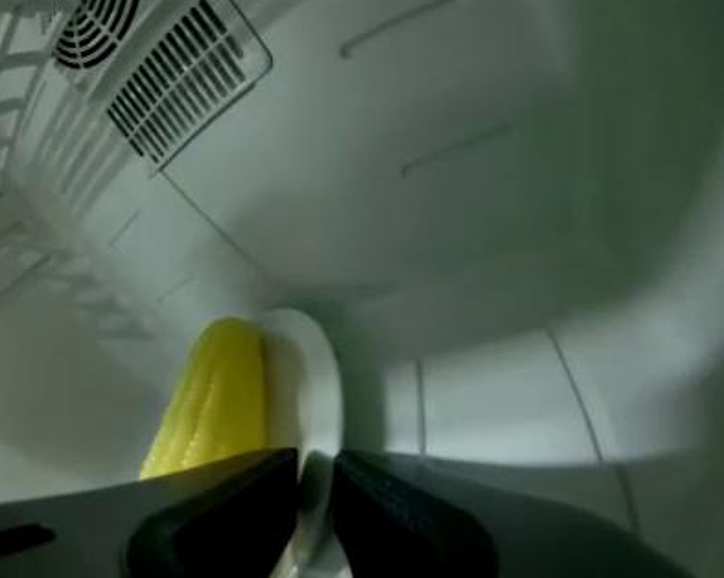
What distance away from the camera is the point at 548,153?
112 millimetres

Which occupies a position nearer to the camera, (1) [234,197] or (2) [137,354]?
(1) [234,197]

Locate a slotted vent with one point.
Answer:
(179, 61)

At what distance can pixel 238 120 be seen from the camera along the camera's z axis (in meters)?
0.120

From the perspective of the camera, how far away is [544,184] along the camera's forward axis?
120 mm

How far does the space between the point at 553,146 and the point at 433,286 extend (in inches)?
3.54

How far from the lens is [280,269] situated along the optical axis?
16.9 cm

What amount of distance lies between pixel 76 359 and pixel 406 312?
0.254 m

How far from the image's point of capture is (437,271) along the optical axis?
0.504 feet

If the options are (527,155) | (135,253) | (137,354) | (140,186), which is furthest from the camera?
(137,354)

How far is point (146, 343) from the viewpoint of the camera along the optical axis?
21.1 centimetres

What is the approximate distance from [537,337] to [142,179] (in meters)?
0.233

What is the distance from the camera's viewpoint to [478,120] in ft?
0.370

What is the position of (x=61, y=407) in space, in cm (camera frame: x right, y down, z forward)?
(-22.2, 8.4, 12.3)

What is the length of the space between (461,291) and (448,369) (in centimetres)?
4.2

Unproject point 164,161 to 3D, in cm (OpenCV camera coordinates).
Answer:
(-11.0, -7.8, 13.1)

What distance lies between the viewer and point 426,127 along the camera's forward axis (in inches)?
4.65

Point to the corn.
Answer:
(210,394)

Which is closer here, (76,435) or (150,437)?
(76,435)
